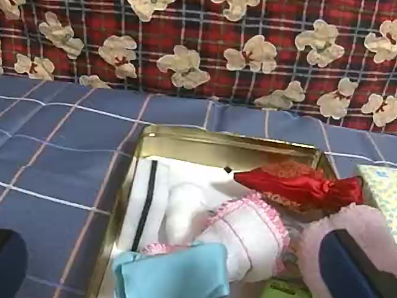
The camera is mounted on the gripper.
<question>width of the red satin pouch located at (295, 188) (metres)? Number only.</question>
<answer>0.041</answer>
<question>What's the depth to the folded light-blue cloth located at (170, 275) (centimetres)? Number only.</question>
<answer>18.9</answer>
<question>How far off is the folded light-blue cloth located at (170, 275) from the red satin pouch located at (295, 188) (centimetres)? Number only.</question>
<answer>15.1</answer>
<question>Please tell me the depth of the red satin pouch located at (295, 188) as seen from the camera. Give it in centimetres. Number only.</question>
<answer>29.4</answer>
